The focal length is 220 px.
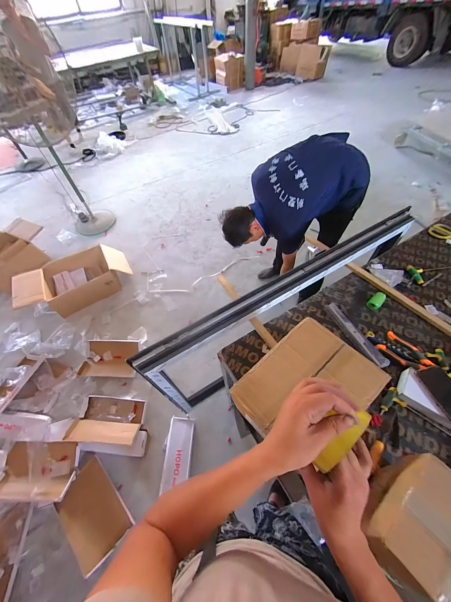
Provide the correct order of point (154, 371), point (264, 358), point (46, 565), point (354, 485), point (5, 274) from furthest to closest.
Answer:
point (5, 274) → point (46, 565) → point (154, 371) → point (264, 358) → point (354, 485)

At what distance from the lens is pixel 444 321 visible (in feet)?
2.55

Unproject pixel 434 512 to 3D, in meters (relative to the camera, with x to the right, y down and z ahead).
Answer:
(0.351, 0.355, 0.375)

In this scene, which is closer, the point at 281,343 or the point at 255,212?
the point at 281,343

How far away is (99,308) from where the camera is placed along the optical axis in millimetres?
1916

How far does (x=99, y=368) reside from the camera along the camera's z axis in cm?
158.9

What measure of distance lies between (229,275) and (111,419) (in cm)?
150.1

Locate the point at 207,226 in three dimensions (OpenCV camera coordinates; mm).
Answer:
(-212, -866, 2623)

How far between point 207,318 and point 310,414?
498 mm

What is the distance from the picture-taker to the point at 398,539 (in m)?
0.34

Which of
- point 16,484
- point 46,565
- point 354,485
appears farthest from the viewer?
point 16,484

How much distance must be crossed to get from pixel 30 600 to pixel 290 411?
1.76 m

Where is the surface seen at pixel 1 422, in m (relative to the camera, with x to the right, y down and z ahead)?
(-1.420, 0.769, 1.359)

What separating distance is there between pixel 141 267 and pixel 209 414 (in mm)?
1507

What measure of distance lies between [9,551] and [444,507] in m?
1.86

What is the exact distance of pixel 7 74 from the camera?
159.3cm

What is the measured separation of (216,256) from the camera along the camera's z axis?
2244 millimetres

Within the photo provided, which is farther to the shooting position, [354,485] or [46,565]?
[46,565]

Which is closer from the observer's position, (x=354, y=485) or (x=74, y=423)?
(x=354, y=485)

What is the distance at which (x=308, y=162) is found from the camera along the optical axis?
1.17 meters

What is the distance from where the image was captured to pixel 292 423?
0.28m

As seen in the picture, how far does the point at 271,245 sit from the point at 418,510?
2187mm

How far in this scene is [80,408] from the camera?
1.43m
